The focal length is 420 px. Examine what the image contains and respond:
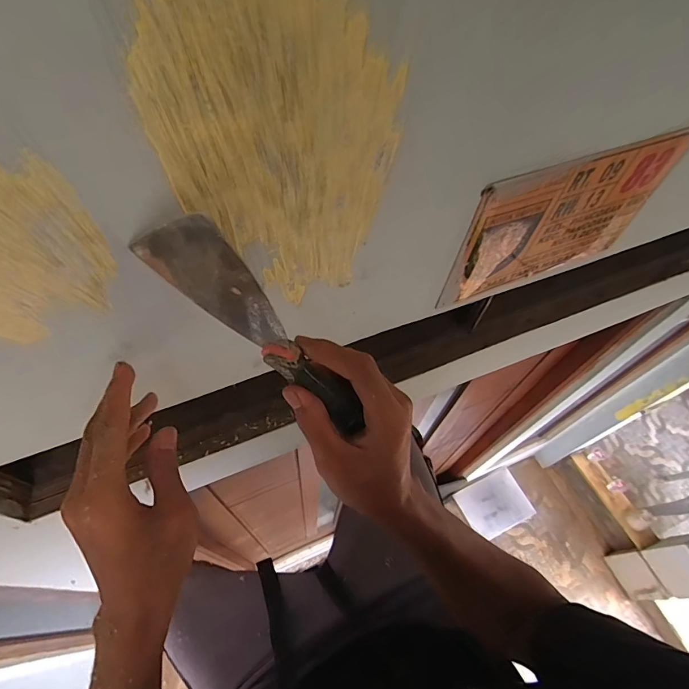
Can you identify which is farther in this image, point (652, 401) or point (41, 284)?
point (652, 401)

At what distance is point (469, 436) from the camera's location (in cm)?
182.8

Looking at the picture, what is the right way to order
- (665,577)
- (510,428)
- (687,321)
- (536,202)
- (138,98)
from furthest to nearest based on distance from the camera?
(665,577) > (510,428) > (687,321) > (536,202) > (138,98)

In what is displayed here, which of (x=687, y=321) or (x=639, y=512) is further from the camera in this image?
(x=639, y=512)

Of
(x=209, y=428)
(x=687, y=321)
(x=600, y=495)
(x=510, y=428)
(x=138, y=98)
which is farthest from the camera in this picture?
(x=600, y=495)

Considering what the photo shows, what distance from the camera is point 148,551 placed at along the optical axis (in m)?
0.24

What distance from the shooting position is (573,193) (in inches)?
15.78

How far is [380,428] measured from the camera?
259 millimetres

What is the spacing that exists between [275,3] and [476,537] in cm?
39.7

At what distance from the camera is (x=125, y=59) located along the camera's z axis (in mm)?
178

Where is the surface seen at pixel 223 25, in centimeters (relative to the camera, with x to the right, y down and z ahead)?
(-5.0, -13.1, 18.4)

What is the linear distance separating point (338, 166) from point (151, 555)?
0.26 m

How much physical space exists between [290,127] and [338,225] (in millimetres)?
83

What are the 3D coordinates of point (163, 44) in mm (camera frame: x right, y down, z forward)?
(-74, -121, 179)

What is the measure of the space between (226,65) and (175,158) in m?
0.05

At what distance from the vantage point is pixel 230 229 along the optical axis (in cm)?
26.6

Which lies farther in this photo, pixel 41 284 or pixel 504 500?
pixel 504 500

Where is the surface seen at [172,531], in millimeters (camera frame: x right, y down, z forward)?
(-108, 118, 252)

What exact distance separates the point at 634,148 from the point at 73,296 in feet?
1.50

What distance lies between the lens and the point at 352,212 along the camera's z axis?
29.9 cm

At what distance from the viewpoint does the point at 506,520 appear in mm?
2313

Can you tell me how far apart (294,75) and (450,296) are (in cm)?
29.5

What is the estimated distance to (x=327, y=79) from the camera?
218 millimetres
